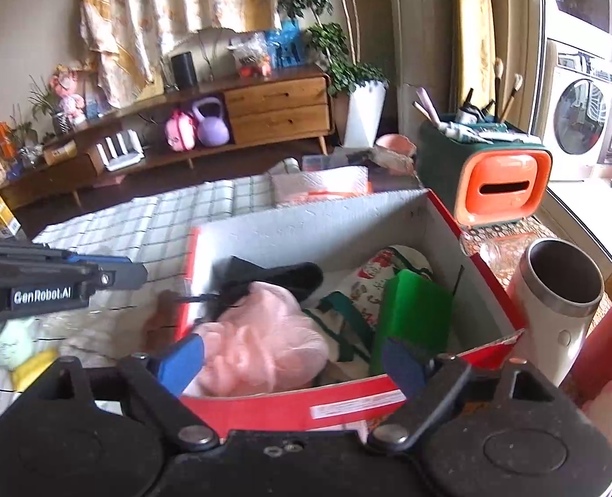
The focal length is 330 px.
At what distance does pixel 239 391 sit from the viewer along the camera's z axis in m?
0.243

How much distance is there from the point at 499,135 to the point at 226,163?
1615 millimetres

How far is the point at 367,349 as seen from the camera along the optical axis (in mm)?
292

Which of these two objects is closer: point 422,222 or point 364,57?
point 422,222

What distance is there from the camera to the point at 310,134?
1635 millimetres

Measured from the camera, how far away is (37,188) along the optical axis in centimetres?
155.7

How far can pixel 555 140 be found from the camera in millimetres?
1310

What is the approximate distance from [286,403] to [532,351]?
0.643ft

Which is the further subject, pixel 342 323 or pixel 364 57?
pixel 364 57

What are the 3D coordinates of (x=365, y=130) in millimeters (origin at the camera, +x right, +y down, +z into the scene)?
(316, -628, 1668)

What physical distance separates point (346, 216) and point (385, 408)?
211 millimetres

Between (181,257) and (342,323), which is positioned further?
(181,257)

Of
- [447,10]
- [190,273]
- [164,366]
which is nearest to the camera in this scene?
[164,366]

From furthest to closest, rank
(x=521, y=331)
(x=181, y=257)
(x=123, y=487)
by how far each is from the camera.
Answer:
(x=181, y=257) → (x=521, y=331) → (x=123, y=487)

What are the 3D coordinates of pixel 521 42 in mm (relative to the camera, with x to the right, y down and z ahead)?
(963, -922, 1024)

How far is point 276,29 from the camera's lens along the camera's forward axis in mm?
1387

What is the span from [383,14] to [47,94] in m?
2.045

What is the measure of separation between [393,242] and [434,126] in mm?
192

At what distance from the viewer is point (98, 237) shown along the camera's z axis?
0.557m

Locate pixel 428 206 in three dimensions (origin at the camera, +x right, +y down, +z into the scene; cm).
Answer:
(14.1, -4.9, 36.3)

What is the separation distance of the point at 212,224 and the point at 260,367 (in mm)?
175

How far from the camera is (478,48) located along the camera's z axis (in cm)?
110.6

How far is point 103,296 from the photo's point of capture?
16.88 inches
